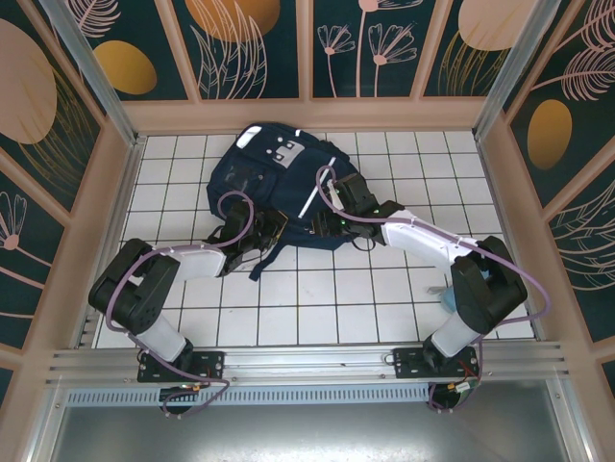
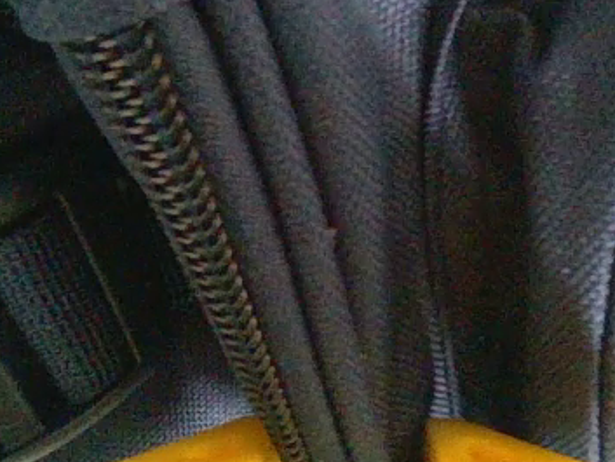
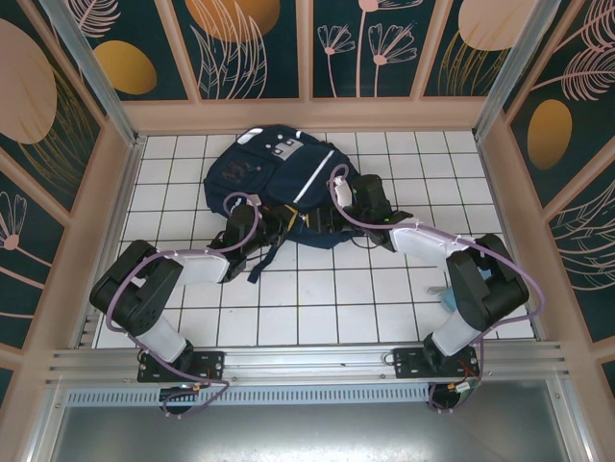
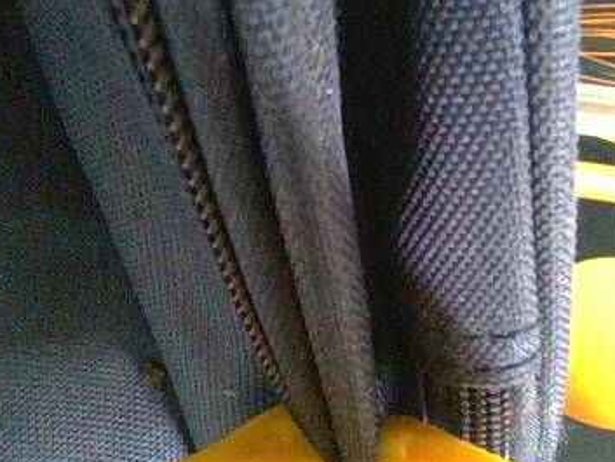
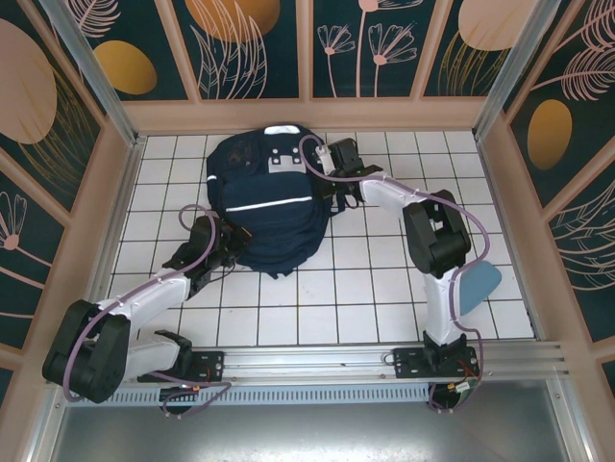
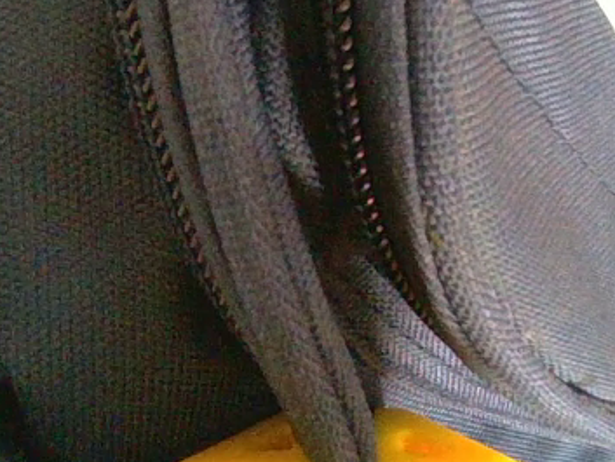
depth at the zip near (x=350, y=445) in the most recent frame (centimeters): 7
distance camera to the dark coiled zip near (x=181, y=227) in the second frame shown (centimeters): 7
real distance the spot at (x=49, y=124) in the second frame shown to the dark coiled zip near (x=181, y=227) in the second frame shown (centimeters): 2
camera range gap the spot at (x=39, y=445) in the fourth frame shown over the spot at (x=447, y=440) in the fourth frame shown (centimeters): 3
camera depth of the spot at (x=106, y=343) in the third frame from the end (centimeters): 11
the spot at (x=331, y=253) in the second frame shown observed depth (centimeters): 8
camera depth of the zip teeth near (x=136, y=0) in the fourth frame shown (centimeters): 6
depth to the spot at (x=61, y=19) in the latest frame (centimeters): 8
